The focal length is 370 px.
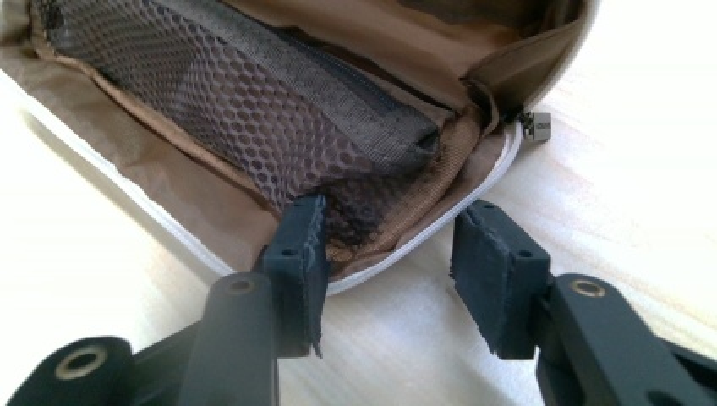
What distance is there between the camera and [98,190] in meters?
0.14

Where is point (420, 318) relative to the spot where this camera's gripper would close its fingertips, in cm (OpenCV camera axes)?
(1.1, 3.1, 0.6)

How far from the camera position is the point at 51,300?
125mm

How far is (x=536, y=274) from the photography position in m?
0.07

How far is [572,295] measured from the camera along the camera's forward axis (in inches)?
2.48

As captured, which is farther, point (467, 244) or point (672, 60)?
point (672, 60)

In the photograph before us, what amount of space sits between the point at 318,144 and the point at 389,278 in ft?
0.17

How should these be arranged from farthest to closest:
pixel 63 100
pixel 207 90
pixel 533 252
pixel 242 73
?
1. pixel 63 100
2. pixel 207 90
3. pixel 242 73
4. pixel 533 252

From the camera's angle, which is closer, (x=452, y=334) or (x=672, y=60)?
(x=452, y=334)

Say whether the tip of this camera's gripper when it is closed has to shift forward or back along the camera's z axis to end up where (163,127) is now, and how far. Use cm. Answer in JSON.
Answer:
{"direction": "forward", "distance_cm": 3.0}

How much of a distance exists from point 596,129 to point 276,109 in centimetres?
12.5

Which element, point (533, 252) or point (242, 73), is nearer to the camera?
point (533, 252)

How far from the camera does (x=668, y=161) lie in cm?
13.7

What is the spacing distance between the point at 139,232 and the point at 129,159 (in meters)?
0.03

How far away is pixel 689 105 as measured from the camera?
0.15 m

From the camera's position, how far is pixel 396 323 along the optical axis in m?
0.12

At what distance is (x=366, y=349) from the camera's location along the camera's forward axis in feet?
0.38

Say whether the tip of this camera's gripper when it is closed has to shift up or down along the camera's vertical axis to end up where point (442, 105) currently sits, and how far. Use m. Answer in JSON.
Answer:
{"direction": "up", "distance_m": 0.041}

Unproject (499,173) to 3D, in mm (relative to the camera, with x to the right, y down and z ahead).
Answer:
(42, -9, 108)

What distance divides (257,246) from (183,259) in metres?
0.04

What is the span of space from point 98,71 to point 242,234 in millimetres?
113

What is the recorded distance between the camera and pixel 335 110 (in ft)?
0.39

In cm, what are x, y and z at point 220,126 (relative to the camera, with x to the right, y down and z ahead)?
(-4.8, -2.7, 13.0)

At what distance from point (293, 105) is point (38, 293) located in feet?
0.36

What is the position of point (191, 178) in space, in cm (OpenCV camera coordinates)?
(-5.9, -0.9, 13.1)

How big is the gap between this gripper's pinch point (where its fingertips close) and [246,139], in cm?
5.4

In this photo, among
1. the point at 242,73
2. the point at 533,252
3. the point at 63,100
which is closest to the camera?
the point at 533,252
